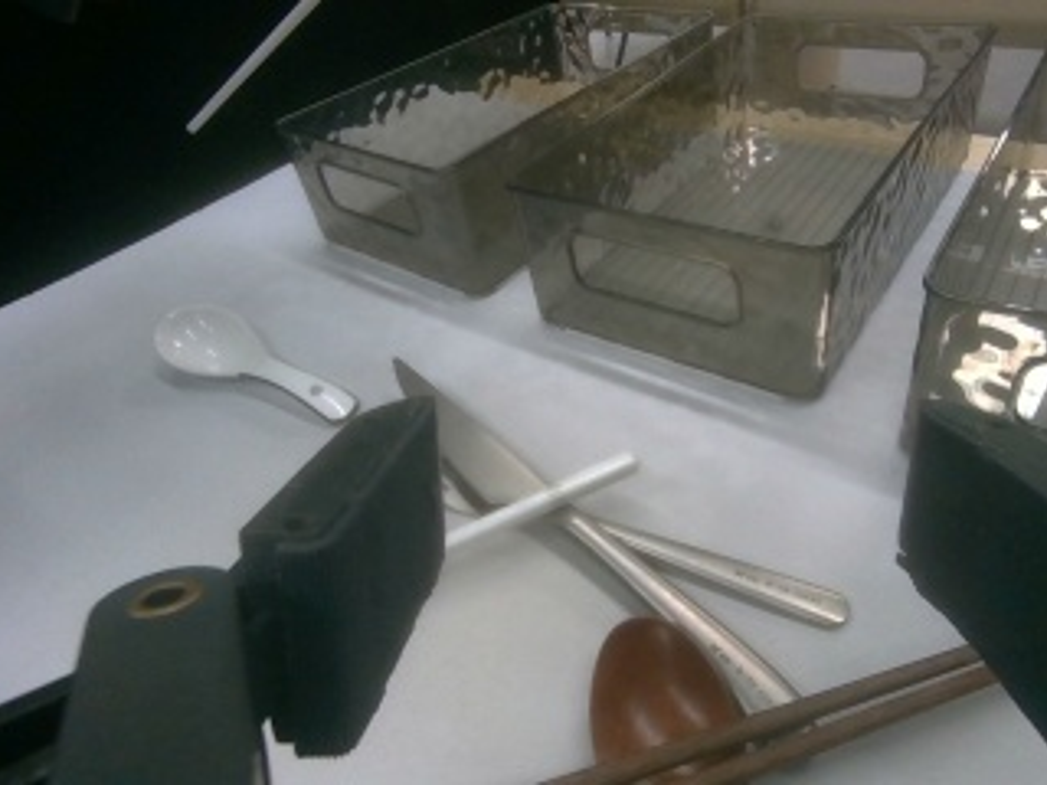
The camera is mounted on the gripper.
Drawing a vertical line through the brown spoon at pixel <659, 695>, how many of the white ceramic spoon at pixel <207, 338> and the brown spoon at pixel <659, 695> lie strictly to its right in the picture: one or none?
None.

After turning the image a quarter turn clockwise, would the white ceramic spoon at pixel <207, 338> sit below or above the brown spoon at pixel <659, 695>?
Above.

Suppose one were moved onto the camera's line of sight to the other, both keeping their distances. Which of the white ceramic spoon at pixel <207, 338> or the brown spoon at pixel <659, 695> would be blocked?
The white ceramic spoon.

